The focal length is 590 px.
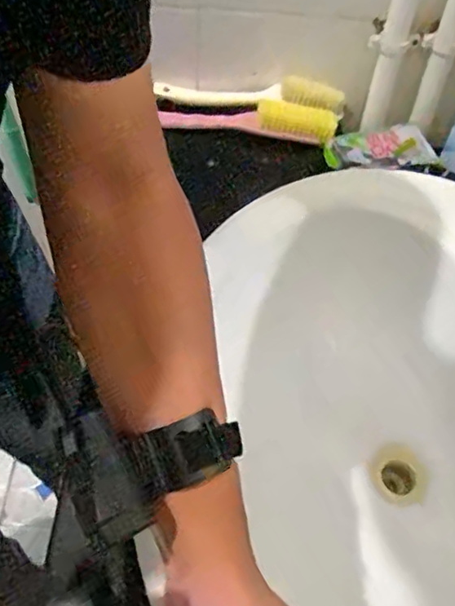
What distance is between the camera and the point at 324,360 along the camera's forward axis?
2.063ft

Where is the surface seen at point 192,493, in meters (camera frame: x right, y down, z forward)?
(-0.020, 0.107, 0.336)

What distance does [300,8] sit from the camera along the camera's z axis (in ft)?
2.033

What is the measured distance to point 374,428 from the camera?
0.595 m

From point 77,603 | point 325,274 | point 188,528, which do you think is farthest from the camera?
point 325,274

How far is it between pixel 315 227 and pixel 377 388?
184 mm

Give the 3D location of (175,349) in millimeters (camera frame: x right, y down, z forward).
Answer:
(-30, 27, 347)

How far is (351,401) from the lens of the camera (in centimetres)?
61.1

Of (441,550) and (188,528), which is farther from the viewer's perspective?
(441,550)

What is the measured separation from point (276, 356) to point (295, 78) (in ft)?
1.017

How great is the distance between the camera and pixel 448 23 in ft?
1.959

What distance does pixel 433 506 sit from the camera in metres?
0.545

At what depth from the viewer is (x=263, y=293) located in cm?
65.2

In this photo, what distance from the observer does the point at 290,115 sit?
664mm

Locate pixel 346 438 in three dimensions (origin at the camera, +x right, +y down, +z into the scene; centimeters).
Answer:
(12.0, 13.6, 60.0)

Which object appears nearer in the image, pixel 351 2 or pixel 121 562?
pixel 121 562

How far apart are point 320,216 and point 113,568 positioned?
0.405m

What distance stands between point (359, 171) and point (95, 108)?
0.372 metres

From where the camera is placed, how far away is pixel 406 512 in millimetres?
550

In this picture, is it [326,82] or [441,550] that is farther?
[326,82]

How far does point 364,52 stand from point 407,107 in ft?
0.287

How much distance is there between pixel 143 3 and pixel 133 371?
199 millimetres

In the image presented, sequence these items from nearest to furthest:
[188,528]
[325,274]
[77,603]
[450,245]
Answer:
[188,528] < [77,603] < [450,245] < [325,274]
